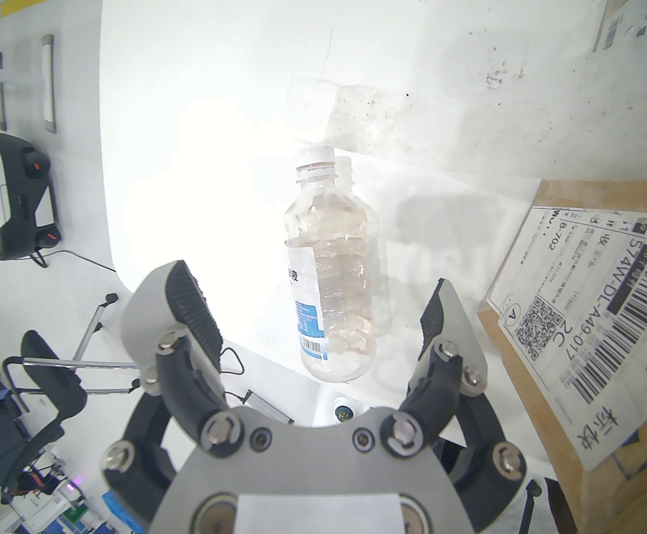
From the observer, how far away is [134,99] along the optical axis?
24.9 cm

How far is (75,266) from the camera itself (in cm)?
144.5

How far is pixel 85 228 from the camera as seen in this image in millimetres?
1285

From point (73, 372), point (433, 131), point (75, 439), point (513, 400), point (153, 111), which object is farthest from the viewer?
point (75, 439)

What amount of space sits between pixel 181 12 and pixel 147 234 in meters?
0.238

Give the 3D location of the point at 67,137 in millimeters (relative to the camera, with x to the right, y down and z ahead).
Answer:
(-1262, -668, 1119)

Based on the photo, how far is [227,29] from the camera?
7.68 inches

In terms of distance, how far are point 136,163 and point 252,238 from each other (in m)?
0.174

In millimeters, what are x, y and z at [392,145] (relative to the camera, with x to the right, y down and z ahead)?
(59, -94, 183)

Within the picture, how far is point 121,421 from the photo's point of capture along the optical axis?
5.848 ft

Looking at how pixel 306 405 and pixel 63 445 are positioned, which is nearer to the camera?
pixel 306 405

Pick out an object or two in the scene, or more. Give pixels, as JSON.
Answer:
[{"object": "clear bottle", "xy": [330, 283]}]

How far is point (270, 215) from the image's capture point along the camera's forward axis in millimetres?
238

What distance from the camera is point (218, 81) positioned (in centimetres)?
21.2

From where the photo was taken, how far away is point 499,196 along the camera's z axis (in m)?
0.170

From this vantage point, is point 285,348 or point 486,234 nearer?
point 486,234

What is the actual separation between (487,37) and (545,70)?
0.141ft

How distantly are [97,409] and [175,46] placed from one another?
2.748 metres
